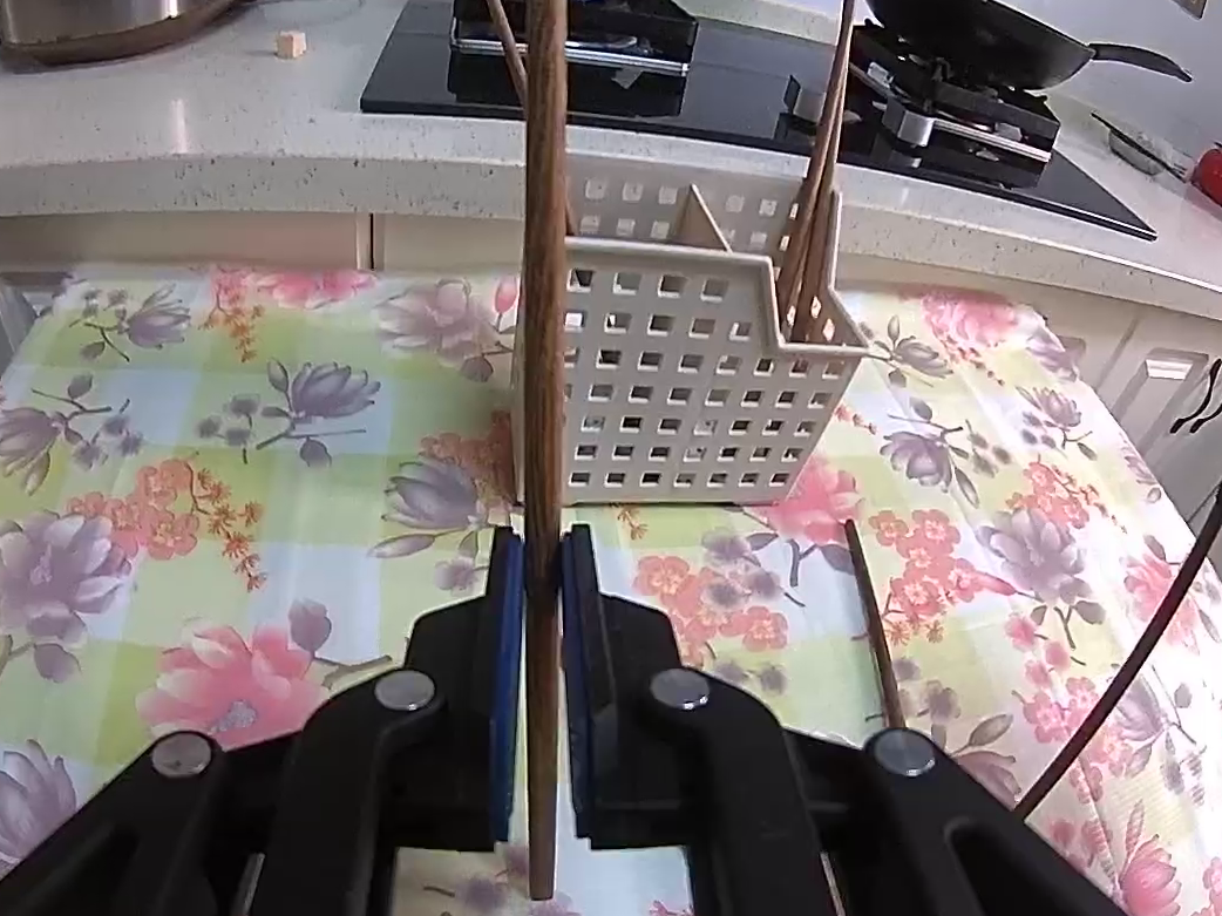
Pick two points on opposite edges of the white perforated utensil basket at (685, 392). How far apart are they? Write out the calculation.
Actual span ≈ 15.8 cm
Opposite edges: (711, 503), (715, 173)
Apparent span = √((715 − 711)² + (503 − 173)²) = 330 px
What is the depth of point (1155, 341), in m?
0.603
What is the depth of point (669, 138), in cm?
48.0
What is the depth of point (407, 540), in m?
0.320
